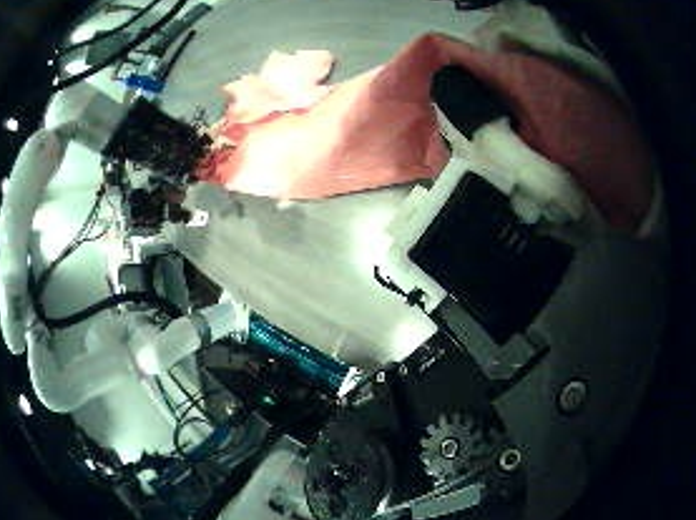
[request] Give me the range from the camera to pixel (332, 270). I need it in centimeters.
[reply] 30.5 centimeters
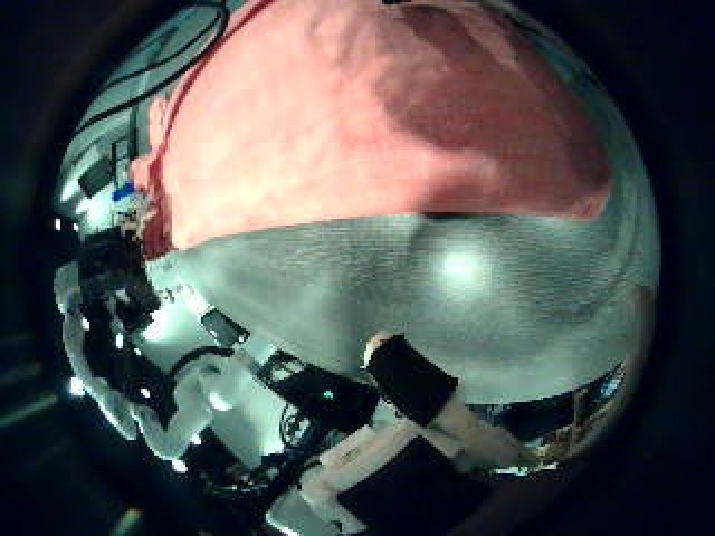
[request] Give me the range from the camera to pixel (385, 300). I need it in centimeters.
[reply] 12.0 centimeters
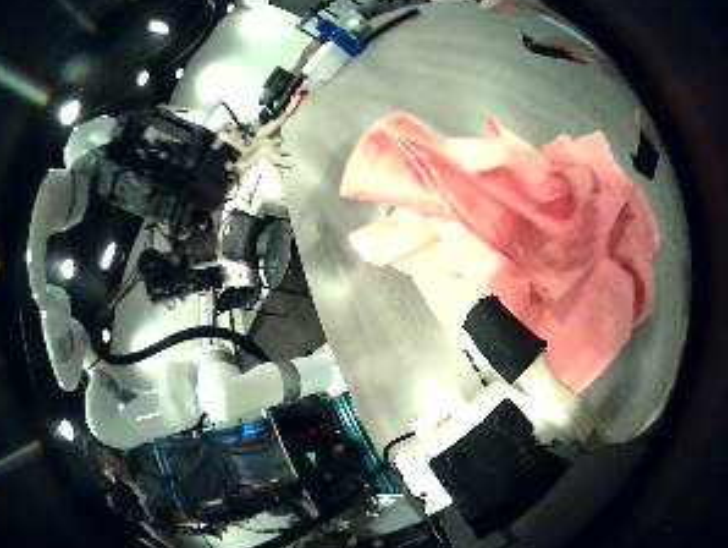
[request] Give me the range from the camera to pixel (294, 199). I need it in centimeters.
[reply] 52.0 centimeters
